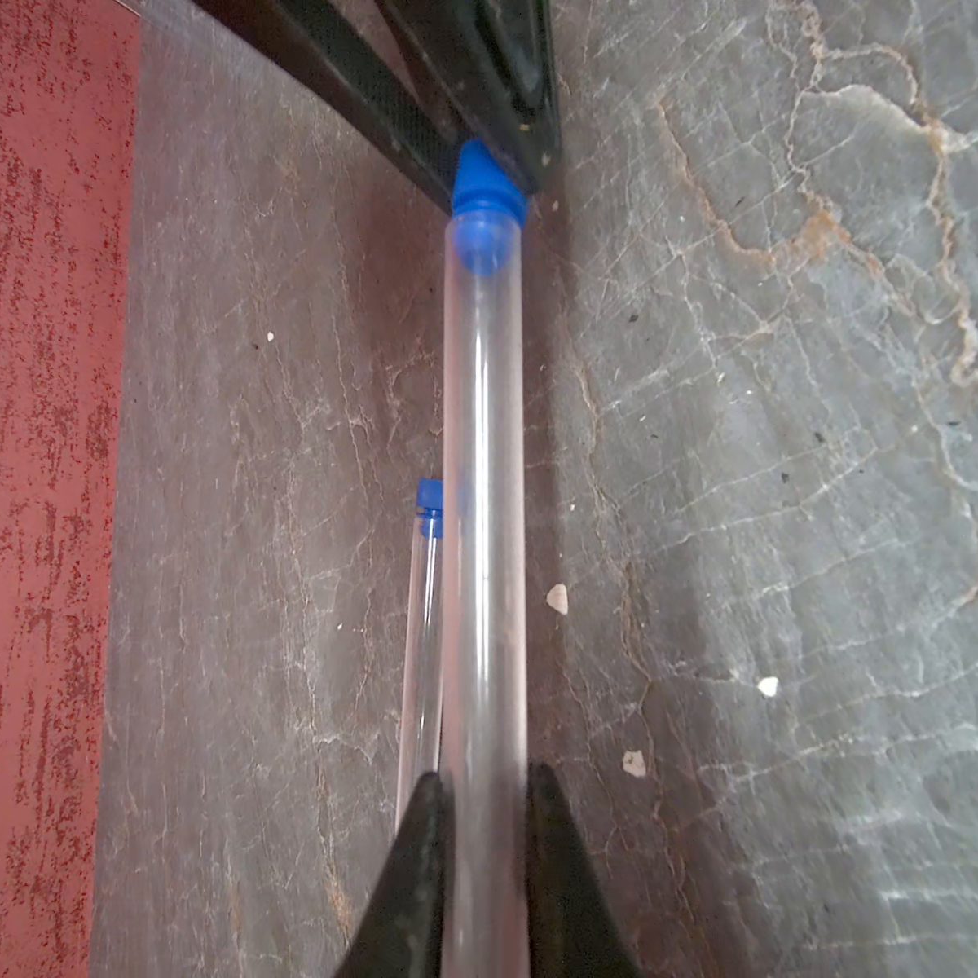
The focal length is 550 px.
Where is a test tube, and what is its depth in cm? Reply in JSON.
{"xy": [482, 344], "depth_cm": 10.3}
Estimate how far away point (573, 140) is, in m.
0.19
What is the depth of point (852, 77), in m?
0.14
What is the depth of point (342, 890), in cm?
23.6
